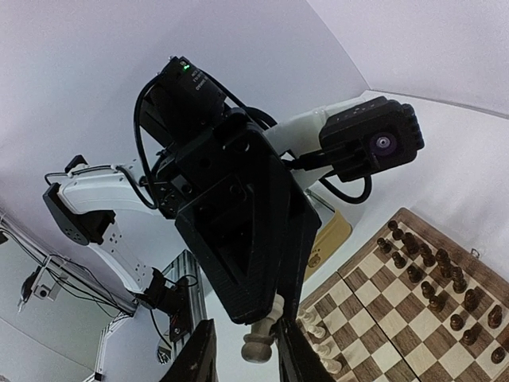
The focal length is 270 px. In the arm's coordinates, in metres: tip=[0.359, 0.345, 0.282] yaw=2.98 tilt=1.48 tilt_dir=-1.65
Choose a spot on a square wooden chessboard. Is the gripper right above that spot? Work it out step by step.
Square wooden chessboard: at (384, 334)
Where the gripper would land: (246, 330)
Offset right in the picture ≈ -0.008 m (measured in the arm's xy plane; from this camera angle, the point appears right of the landing spot)
Offset up in the picture ≈ 0.080 m
Picture right, in the arm's axes = (cos(yaw), sin(yaw)) = (cos(2.98), sin(2.98)) = (-0.987, 0.161)
Picture up, in the arm's axes = (-sin(yaw), cos(yaw)) = (-0.161, -0.987)
Move = offset right · picture right + offset up · picture up = -0.008 · (-0.987, 0.161) + 0.080 · (-0.161, -0.987) = (-0.005, -0.080) m
Goal = tip + move = (0.359, 0.345) + (-0.005, -0.080) = (0.354, 0.265) m
Distance to move = √((-0.005)² + (-0.080)²) = 0.080 m
Lined up (within 0.02 m)? 0.080 ≥ 0.02, so no
